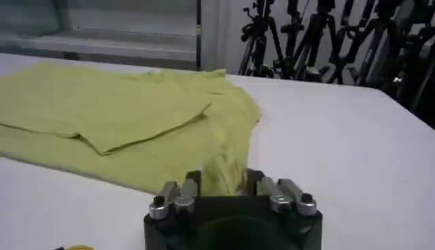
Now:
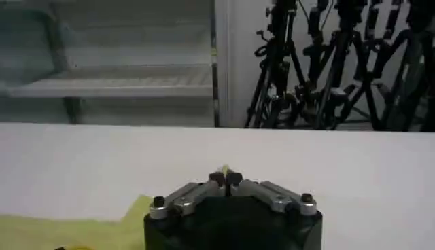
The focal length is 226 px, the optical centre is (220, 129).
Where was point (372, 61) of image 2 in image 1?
[347, 46]
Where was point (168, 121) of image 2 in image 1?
hidden
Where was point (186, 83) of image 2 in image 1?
[176, 49]
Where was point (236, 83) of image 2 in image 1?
[226, 58]
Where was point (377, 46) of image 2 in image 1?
[352, 33]
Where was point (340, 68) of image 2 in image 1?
[315, 48]
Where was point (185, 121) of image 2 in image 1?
hidden
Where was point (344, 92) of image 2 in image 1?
[318, 72]
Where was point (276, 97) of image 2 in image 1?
[254, 68]
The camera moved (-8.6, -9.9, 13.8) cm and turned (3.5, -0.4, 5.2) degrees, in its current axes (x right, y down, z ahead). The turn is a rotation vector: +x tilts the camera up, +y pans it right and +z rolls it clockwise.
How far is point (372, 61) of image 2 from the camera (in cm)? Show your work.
Same point in image 1: (347, 46)
Lens distortion: small
Without the rotation = (347, 46) rotated by (-3.5, 0.4, -5.2) degrees = (339, 50)
Disparity in x = 339 - 372 = -33 px
Pixels from centre = 339 - 220 = 119 px
Depth = (focal length × move right - pixels from centre × move ahead) / disparity = (226 × (-8.6) - 119 × 13.8) / (-33) = (-1943.6 - 1642.2) / (-33) = -3585.8 / (-33) = 108.7 cm
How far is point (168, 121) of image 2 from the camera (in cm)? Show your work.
Same point in image 1: hidden, so can't triangulate
Estimated depth ≈ 135.4 cm
